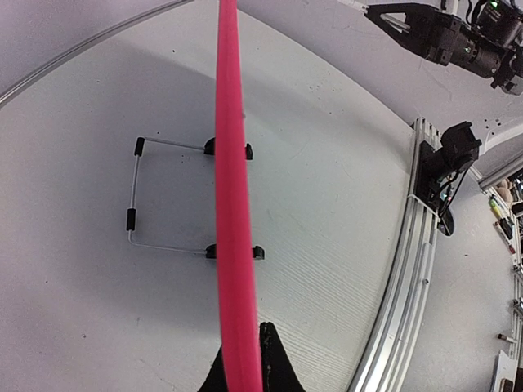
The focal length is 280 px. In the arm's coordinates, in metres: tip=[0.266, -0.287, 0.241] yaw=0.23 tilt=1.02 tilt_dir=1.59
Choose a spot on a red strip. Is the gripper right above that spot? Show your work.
Red strip: at (240, 345)
Going straight down, the gripper lands at: (189, 335)
Gap right in the picture ~ -0.017 m, after correcting for the viewing angle (in raw pixels, the point is right of the landing spot)
Gap up in the picture ~ -0.005 m
Picture right, in the arm's axes = (cos(yaw), sin(yaw)) = (cos(0.23), sin(0.23)) = (0.974, 0.228)
Picture up, in the arm's axes = (-sin(yaw), cos(yaw)) = (-0.228, 0.974)
Move = gap right * picture right + gap up * picture up = -0.017 * (0.974, 0.228) + (-0.005) * (-0.228, 0.974) = (-0.015, -0.009) m
Goal = tip + move = (0.266, -0.287) + (-0.015, -0.009) = (0.251, -0.296) m
Length of the move = sqrt((-0.015)**2 + (-0.009)**2) = 0.017 m
Lined up (within 0.02 m)? 0.017 < 0.02, so yes
